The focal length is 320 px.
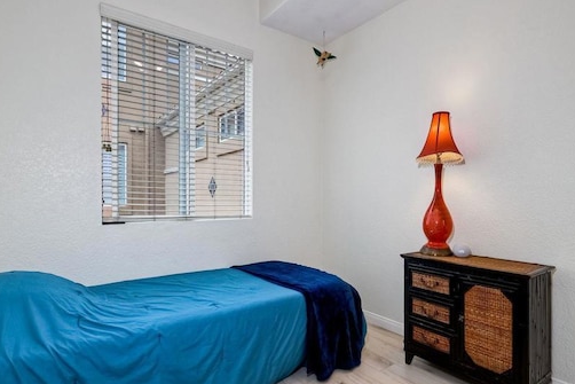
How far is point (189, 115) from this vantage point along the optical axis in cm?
262

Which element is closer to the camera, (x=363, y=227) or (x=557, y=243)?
(x=557, y=243)

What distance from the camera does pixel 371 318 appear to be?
9.39ft

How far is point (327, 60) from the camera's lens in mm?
3257

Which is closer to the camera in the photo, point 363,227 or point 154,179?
point 154,179

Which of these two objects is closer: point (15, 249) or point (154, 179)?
point (15, 249)

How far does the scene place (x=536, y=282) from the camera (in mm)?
1667

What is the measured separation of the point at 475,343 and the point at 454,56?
75.8 inches

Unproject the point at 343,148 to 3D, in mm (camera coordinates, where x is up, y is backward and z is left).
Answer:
(425, -3186, -551)

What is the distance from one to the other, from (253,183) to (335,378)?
1668 mm

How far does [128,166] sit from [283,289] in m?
1.43

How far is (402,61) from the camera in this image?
268cm

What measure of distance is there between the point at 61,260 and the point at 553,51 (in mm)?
3236

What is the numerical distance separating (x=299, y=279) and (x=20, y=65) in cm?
218

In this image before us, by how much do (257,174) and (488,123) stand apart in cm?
181

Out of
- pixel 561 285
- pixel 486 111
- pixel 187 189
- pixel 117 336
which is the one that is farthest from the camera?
pixel 187 189

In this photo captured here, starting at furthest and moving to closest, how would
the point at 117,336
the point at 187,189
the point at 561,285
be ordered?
1. the point at 187,189
2. the point at 561,285
3. the point at 117,336

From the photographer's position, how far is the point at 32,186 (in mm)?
1952

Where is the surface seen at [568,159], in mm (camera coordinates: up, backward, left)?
(178, -1809, -1589)

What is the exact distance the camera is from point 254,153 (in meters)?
2.90

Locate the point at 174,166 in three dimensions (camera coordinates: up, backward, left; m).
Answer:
(0.20, -2.57, 0.90)

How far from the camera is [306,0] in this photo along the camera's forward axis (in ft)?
8.63

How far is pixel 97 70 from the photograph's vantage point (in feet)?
7.14
